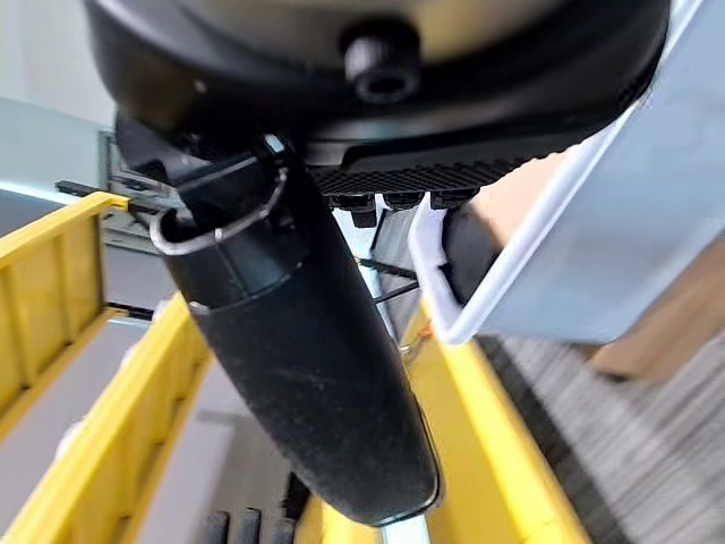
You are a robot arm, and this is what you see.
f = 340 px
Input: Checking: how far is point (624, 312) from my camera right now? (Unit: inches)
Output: Depth: 20.5 inches.
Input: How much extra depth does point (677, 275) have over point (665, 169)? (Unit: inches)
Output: Roughly 4.8 inches farther from the camera.
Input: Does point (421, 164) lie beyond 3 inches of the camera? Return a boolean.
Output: false
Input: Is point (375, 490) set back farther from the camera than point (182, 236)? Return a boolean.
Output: true
